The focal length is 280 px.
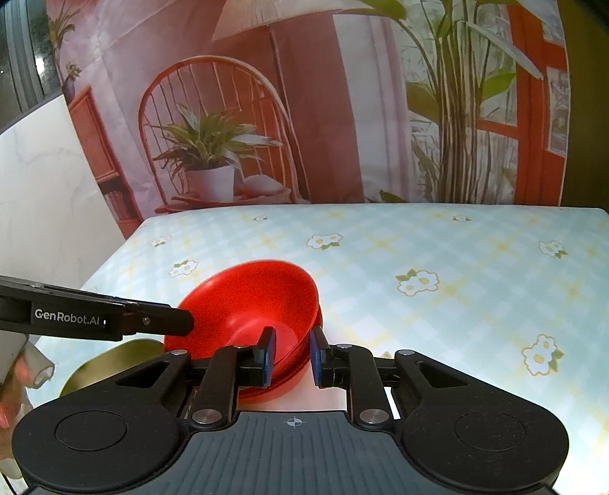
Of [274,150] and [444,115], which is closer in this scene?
[444,115]

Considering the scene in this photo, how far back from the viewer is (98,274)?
0.490 meters

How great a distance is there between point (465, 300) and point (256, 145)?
0.466 metres

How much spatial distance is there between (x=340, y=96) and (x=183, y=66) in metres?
0.332

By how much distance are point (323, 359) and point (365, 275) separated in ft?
0.724

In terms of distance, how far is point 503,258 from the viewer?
26.8 centimetres

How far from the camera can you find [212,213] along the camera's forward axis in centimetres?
55.4

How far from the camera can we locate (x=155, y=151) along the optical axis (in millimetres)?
625

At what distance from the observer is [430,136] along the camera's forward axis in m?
0.398

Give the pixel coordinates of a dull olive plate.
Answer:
(114, 356)

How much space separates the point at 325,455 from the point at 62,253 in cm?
119.0

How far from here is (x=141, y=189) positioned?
73.8 cm

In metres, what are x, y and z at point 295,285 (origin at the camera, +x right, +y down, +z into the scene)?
(0.002, 0.012, 0.206)

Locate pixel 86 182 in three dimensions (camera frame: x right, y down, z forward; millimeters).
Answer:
(-772, -321, 838)

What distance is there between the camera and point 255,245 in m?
0.408

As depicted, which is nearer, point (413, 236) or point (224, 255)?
point (413, 236)

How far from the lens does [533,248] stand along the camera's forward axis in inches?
10.34

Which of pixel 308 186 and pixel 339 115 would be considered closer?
pixel 339 115
